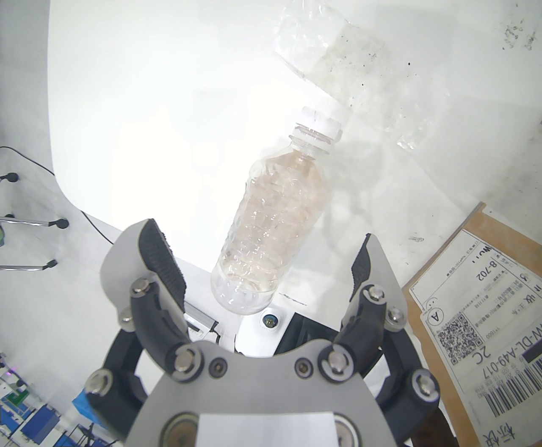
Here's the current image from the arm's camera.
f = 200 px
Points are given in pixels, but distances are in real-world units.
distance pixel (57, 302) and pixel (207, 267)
208.9cm
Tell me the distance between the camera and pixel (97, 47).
17.9cm
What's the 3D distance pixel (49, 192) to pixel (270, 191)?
158.3cm
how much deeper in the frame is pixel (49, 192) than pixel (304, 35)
95.7cm
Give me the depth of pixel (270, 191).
15.8cm
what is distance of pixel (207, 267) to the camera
26.2cm
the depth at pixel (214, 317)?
121.1cm
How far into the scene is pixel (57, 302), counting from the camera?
150.4cm
